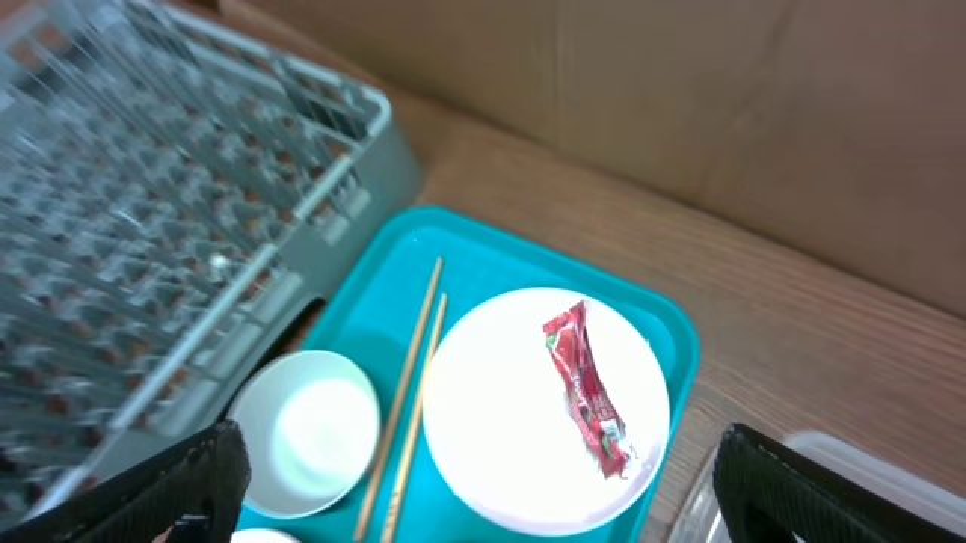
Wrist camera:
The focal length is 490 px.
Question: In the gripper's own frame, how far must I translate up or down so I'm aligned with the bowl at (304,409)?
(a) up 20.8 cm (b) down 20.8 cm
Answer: (b)

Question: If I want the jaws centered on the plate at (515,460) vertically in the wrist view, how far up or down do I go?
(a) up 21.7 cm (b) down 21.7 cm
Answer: (b)

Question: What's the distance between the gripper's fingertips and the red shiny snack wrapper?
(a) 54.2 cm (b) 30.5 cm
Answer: (b)

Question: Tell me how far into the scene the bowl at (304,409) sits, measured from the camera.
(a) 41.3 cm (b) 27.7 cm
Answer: (a)

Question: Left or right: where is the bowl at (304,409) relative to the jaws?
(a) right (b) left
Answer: (b)

